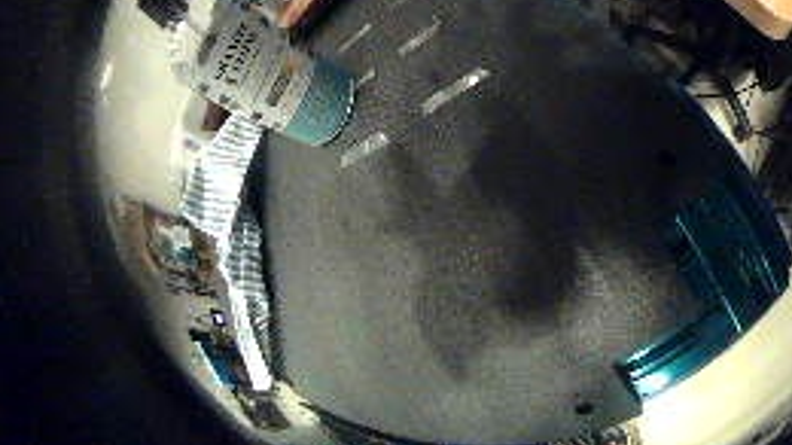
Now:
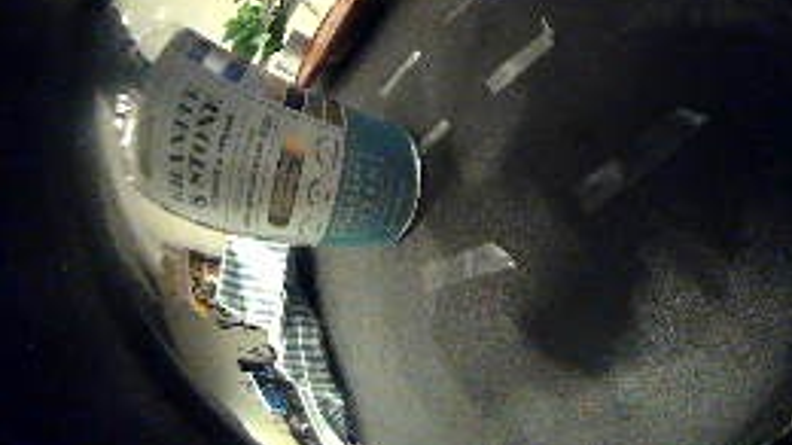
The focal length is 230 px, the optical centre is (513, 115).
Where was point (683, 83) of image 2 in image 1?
[489, 58]
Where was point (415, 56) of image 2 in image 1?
[367, 27]
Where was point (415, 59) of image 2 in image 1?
[366, 29]
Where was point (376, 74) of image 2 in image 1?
[337, 36]
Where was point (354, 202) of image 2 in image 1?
[311, 107]
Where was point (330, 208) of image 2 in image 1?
[297, 105]
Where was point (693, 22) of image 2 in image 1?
[512, 25]
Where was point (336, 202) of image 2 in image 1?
[301, 103]
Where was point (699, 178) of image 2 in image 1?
[479, 104]
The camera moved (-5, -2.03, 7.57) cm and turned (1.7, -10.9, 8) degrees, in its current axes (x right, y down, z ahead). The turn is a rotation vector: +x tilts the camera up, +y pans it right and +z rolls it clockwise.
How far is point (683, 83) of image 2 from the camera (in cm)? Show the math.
Same point in image 1: (489, 58)
Lens distortion: too large to triangulate
Depth by eye ≈ 6.6 cm
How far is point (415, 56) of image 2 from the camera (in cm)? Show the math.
Same point in image 1: (367, 27)
Lens distortion: too large to triangulate
Depth by eye ≈ 15.8 cm
